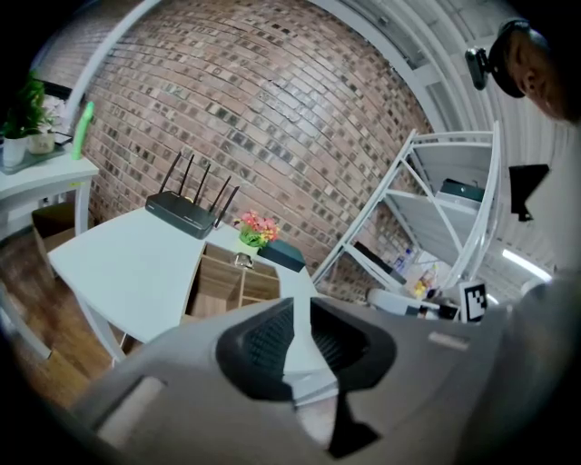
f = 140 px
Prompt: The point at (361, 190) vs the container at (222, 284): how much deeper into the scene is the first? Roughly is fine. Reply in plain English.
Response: Depth-wise, the point at (361, 190) exceeds the container at (222, 284) by 491 millimetres.

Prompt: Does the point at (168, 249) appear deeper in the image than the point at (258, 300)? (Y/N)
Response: Y.

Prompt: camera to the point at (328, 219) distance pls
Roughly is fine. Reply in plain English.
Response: The estimated depth of the point at (328, 219) from the camera is 779 millimetres.

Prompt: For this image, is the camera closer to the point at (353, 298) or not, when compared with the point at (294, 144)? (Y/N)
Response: N.

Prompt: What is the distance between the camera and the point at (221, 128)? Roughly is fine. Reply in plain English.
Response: In this image, the depth of the point at (221, 128) is roughly 499 millimetres.

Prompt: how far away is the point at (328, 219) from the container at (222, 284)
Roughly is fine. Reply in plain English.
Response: The distance of the container at (222, 284) from the point at (328, 219) is about 648 millimetres.

